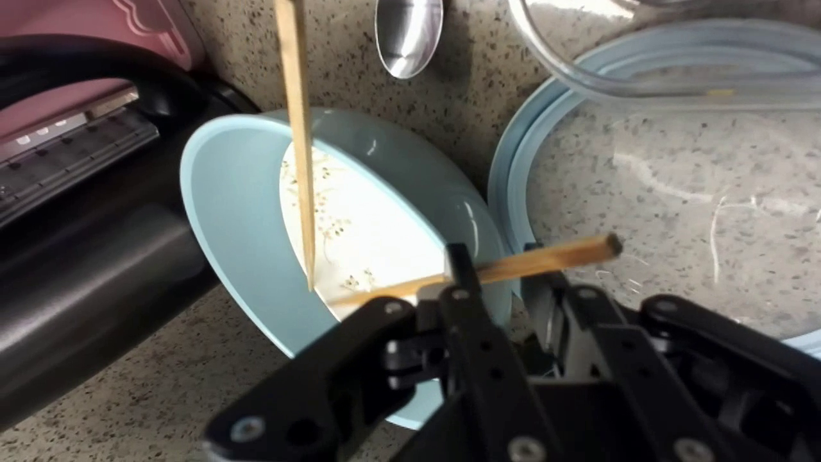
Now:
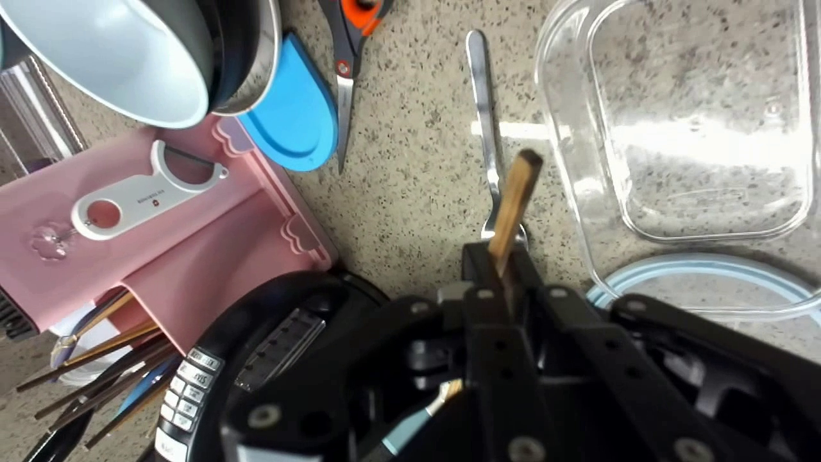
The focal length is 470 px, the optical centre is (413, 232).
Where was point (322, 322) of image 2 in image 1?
[154, 129]
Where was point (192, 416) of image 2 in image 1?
out of view
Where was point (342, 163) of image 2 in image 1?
out of view
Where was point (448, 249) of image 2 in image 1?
[337, 35]
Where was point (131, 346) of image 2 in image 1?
out of view
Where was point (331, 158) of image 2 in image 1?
out of view
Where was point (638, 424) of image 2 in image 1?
on the gripper
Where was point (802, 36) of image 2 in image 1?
out of view
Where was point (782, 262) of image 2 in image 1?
out of view
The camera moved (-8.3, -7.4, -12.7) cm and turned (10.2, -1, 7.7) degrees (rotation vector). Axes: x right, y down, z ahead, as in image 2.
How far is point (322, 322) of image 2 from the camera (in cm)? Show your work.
In image 1: (154, 129)
Lens distortion: small
Corrected for the turn = (154, 129) rotated by (-10.2, 1, -7.7) degrees = (163, 248)
Disparity in x = 163 − 322 = -159 px
Pixels from centre = 163 − 413 = -250 px
Depth = (focal length × move right − pixels from centre × move ahead) ÷ disparity = (470 × (-8.3) − (-250) × (-12.7)) ÷ (-159) = (-3901 − 3175) ÷ (-159) = -7076 ÷ (-159) = 44.5 cm
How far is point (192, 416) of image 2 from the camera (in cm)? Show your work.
In image 1: out of view, so can't triangulate
Estimated depth ≈ 32.0 cm
